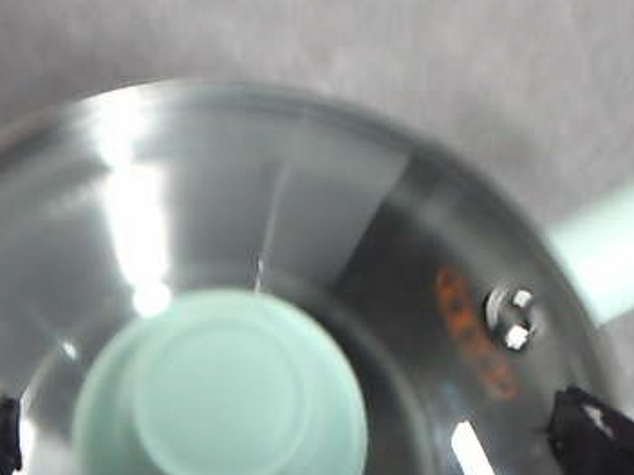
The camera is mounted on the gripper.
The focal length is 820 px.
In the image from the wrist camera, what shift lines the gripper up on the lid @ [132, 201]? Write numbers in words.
left: four centimetres, then up: one centimetre
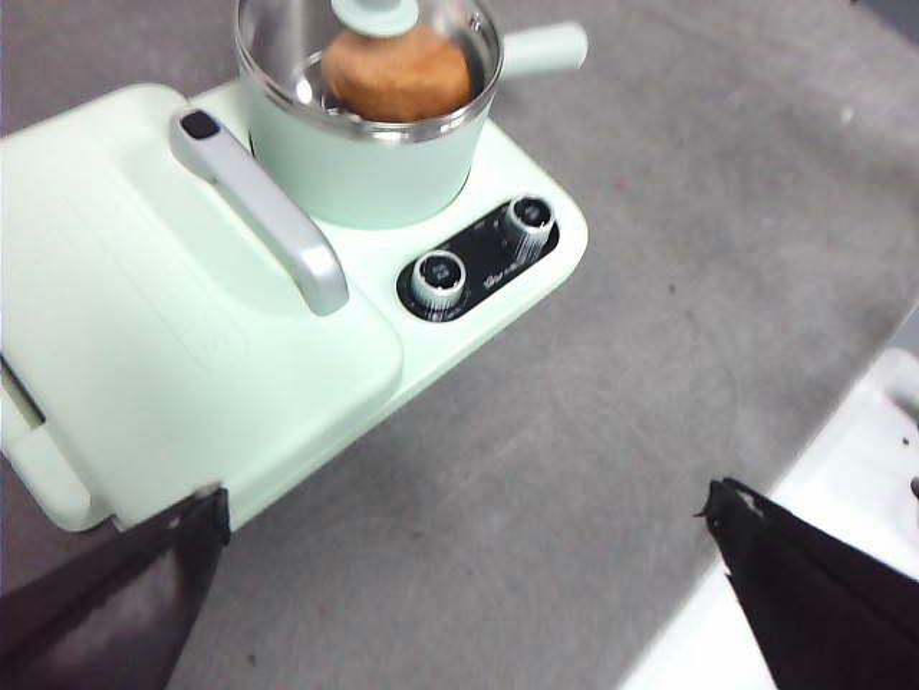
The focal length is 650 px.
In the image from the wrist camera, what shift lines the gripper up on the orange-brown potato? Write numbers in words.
left: four centimetres, then up: eight centimetres
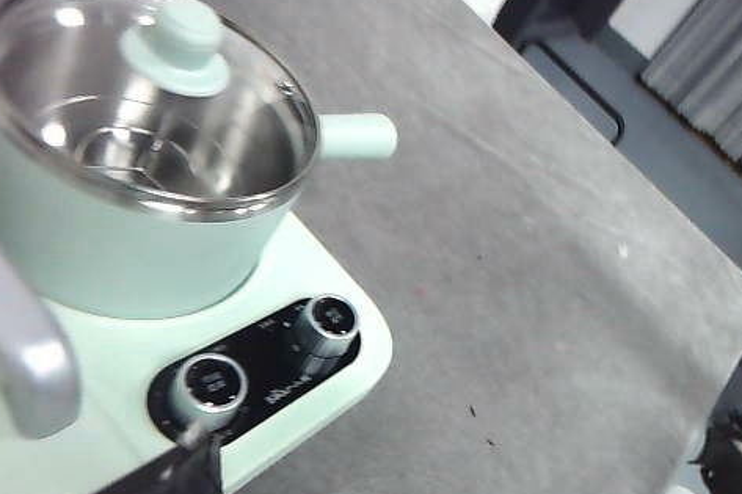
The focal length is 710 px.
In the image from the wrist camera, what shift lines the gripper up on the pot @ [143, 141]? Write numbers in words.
left: sixteen centimetres, then up: one centimetre
